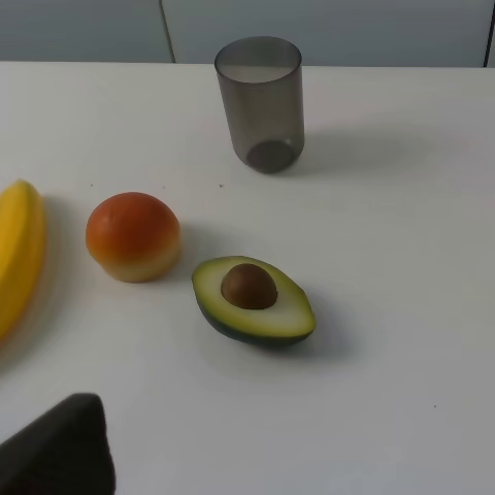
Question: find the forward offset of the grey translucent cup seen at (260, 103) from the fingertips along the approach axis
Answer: The grey translucent cup seen at (260, 103) is 409 millimeters ahead.

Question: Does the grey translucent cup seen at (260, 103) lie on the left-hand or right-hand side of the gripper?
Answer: It's left for the grey translucent cup seen at (260, 103).

